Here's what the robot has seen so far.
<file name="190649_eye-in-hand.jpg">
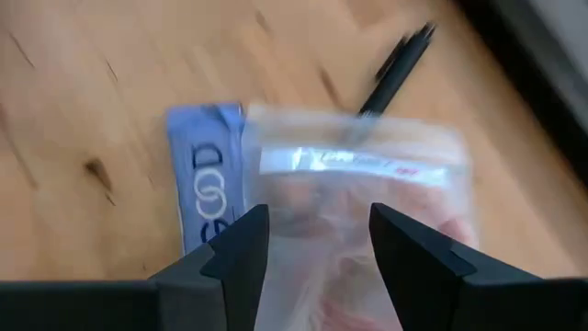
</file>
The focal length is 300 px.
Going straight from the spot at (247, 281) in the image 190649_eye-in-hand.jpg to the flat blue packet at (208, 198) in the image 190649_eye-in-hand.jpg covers 6.1 cm.
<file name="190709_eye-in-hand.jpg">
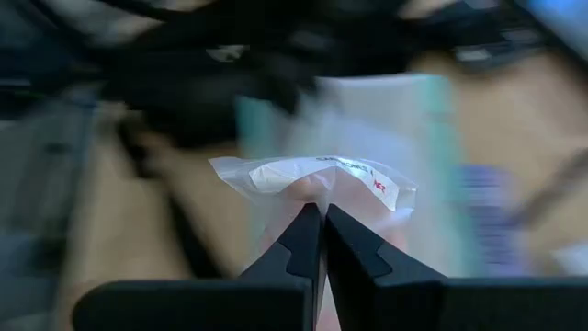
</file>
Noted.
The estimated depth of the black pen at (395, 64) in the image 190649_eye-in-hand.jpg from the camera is 15.1 cm.
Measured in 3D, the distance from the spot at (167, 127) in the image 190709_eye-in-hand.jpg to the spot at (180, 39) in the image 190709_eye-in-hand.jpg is 15.2 cm.
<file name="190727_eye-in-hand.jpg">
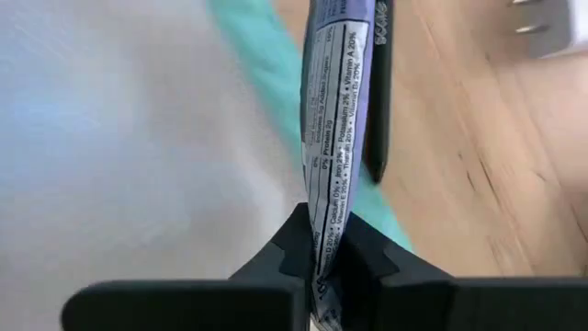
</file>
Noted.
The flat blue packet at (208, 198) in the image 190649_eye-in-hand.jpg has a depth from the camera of 12.7 cm.
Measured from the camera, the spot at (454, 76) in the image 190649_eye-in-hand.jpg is 15.6 cm away.
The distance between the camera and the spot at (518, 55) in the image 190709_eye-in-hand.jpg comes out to 37.0 cm.
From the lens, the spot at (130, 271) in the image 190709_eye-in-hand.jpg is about 40.8 cm away.
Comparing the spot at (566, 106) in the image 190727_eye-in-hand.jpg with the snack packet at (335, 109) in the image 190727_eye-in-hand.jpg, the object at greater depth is the spot at (566, 106) in the image 190727_eye-in-hand.jpg.
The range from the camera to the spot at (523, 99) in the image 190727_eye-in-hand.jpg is 14.7 cm.
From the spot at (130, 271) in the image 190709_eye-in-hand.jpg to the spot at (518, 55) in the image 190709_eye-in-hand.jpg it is 58.3 cm.
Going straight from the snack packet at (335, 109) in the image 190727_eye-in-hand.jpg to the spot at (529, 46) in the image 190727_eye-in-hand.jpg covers 13.9 cm.
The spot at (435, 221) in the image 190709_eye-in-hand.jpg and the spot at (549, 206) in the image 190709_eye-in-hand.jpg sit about 11.1 cm from each other.
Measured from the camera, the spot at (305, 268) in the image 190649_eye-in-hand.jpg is 13.3 cm away.
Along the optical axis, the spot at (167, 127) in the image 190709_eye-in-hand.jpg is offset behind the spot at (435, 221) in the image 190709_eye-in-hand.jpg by 15.7 cm.
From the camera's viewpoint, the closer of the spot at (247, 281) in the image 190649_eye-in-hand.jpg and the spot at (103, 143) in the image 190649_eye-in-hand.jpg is the spot at (247, 281) in the image 190649_eye-in-hand.jpg.
